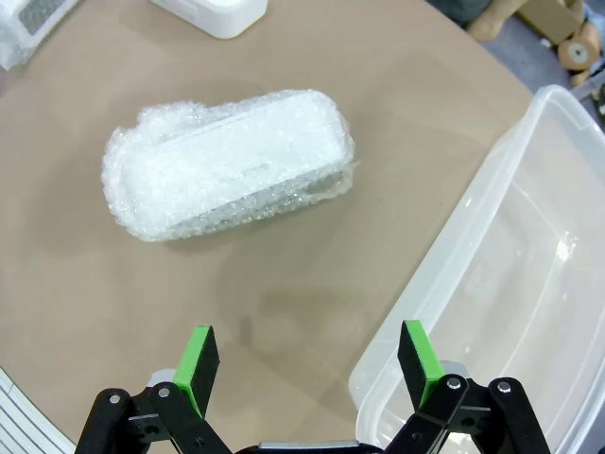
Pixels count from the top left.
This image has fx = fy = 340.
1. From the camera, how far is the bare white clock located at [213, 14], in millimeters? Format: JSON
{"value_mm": 250}
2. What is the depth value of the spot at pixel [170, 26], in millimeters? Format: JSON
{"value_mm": 279}
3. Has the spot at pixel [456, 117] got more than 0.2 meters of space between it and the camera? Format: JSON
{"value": true}
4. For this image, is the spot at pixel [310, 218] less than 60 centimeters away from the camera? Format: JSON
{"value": true}
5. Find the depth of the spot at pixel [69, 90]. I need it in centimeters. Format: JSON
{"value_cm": 25.4}
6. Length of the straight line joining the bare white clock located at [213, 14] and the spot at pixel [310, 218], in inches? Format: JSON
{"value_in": 7.8}
